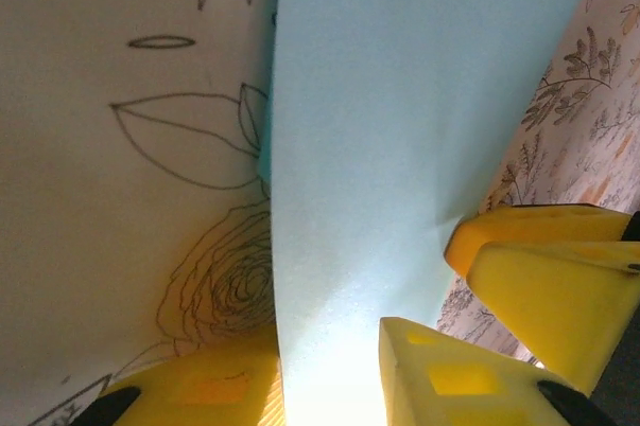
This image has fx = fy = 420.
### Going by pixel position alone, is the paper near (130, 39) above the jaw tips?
yes

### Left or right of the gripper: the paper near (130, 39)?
left

